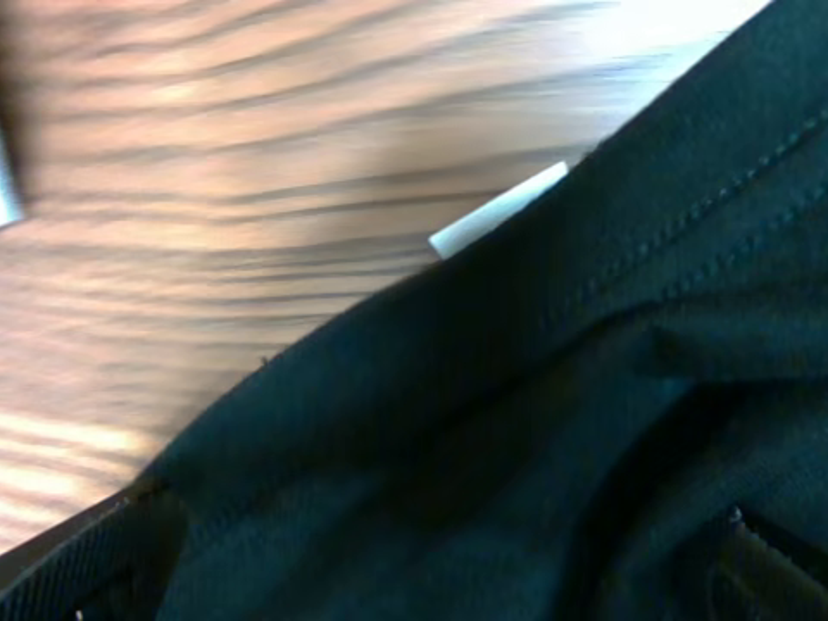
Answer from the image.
- forward distance from the fingertips along the approach axis to the black fabric seen at column 687, row 352 (inches): 0.4
- shift to point the jaws at the black fabric seen at column 687, row 352 (inches; use signs: + is right and up): (+1.8, +1.0)
